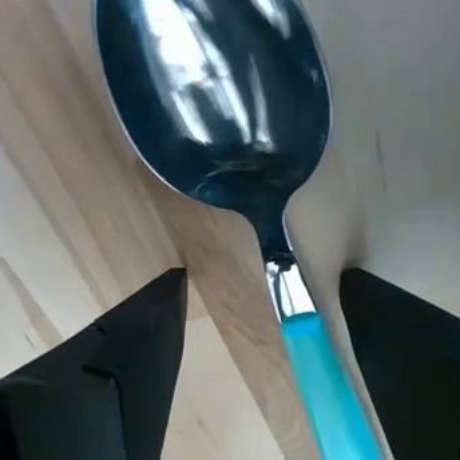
**Question:** If the teal handle at (305, 325) stays put and the teal-handled utensil at (221, 147) is nudged so they touch, which way is the teal-handled utensil at (221, 147) nudged, left or right, as the camera sees it?
**Answer:** right

**Question:** If the teal-handled utensil at (221, 147) is nudged a bit to the left in the camera view, does the horizontal gap between it and the teal handle at (305, 325) shrink?
**Answer:** no

